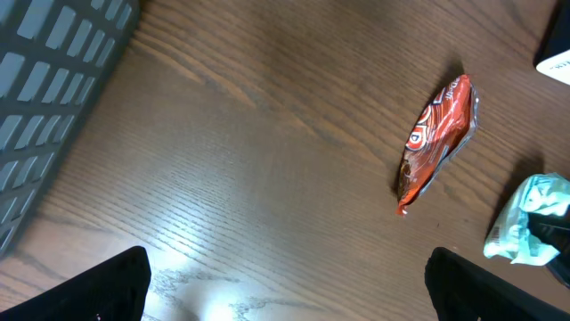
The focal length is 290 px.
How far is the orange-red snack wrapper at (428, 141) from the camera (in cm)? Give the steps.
Actual span ≈ 5.1 cm
Endpoints: (413, 128), (449, 159)
Apparent span = √((449 − 413)² + (159 − 128)²) = 48 px
Distance from the camera = focal length × actual span ÷ apparent span = 290 × 5.1 ÷ 48 = 30.8 cm
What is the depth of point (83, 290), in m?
0.07
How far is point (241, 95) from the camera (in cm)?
30.8
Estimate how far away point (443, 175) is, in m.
0.34
